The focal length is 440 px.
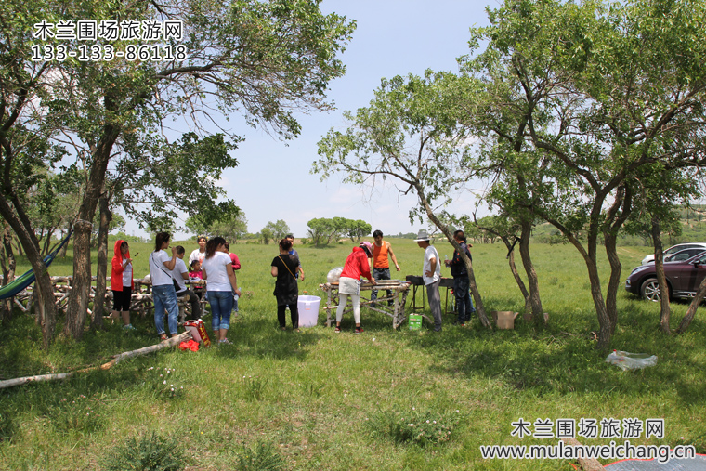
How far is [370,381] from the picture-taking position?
5773 mm

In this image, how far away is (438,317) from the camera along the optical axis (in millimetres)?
8484

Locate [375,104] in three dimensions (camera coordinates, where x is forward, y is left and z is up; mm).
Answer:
(8945, -467, 2687)

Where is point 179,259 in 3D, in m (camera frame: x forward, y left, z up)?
(8.49, 3.37, -0.47)

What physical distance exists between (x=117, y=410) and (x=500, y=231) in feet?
24.1

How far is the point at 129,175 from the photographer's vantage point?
7.80 metres

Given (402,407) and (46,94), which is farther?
(46,94)

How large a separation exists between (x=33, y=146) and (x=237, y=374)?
528cm

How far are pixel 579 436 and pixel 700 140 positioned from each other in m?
4.39

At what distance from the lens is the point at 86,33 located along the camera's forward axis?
5656 millimetres

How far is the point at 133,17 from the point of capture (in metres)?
6.91

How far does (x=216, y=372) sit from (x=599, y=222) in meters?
5.88

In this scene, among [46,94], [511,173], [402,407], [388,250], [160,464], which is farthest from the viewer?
[388,250]

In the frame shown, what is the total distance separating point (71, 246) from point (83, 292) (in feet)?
128

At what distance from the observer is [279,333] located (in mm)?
8141

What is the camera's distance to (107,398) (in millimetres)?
4891

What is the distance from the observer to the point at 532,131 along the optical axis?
6930mm

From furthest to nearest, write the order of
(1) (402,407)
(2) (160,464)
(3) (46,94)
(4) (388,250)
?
1. (4) (388,250)
2. (3) (46,94)
3. (1) (402,407)
4. (2) (160,464)

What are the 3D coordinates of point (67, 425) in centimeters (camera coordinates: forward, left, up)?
(427, 280, -186)

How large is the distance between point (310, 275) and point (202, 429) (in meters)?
14.4

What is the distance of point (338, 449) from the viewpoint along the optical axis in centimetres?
404

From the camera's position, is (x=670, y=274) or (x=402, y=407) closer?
(x=402, y=407)

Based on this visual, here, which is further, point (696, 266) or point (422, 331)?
point (696, 266)
